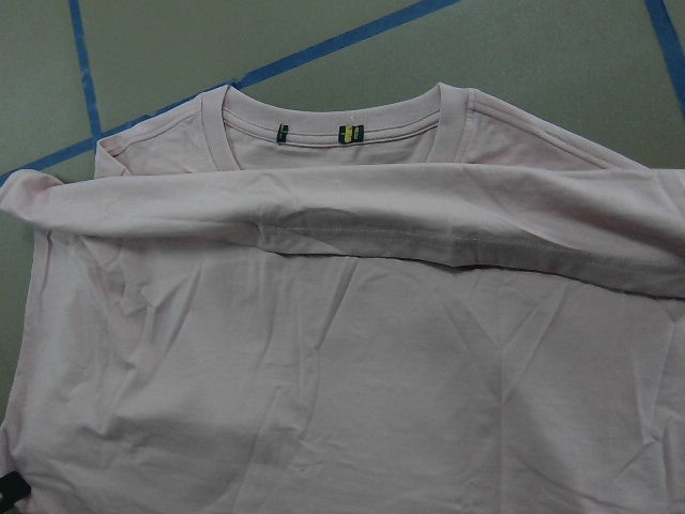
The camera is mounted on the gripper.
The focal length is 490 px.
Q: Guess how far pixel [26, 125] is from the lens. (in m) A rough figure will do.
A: About 0.41 meters.
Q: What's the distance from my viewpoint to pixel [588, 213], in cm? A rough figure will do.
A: It's about 28 centimeters away.
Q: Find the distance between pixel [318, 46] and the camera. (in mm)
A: The camera is 341 millimeters from pixel [318, 46].
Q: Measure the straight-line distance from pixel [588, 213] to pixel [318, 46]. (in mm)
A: Estimated: 206 millimeters.
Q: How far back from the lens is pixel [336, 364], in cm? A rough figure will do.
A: The camera is 32 centimeters from pixel [336, 364].
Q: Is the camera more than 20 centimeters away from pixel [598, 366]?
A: Yes
